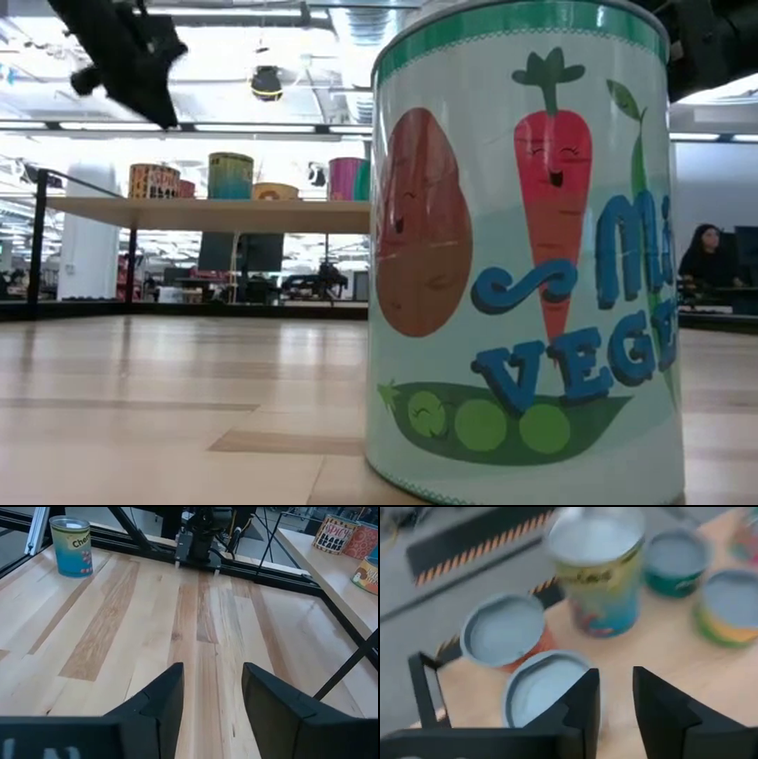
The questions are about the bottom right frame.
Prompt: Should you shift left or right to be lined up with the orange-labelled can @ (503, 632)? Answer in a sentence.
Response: From the hand's current position, the orange-labelled can @ (503, 632) is to the left.

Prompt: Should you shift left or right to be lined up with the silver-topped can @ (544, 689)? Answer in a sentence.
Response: From the hand's current position, the silver-topped can @ (544, 689) is to the left.

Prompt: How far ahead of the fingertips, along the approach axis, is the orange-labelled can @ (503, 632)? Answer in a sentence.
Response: The forward offset of the orange-labelled can @ (503, 632) from the gripper's fingertips along the gripper's axis is 8.2 centimeters.

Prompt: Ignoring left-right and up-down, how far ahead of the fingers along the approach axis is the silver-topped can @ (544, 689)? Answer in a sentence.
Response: Looking down the gripper's axis, the fingertips are behind the silver-topped can @ (544, 689) by 4.7 centimeters.

